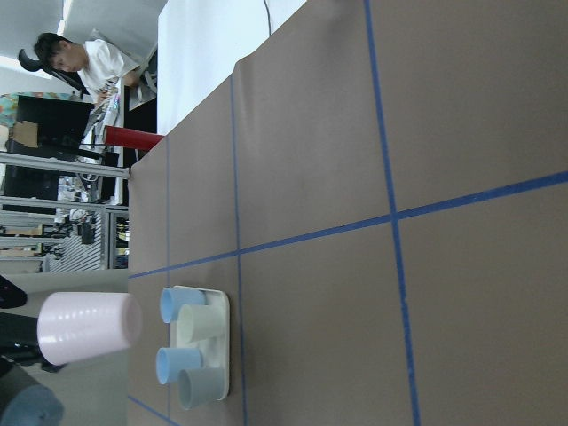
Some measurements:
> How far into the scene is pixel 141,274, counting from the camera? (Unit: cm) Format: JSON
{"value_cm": 134.4}
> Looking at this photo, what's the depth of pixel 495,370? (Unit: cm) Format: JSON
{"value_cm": 40.2}
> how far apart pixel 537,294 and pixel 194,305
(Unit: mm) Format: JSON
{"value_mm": 615}
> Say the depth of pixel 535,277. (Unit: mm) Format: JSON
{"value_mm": 379}
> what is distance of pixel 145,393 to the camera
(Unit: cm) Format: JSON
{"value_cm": 124.4}
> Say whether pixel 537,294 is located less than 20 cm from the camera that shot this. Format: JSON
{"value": false}
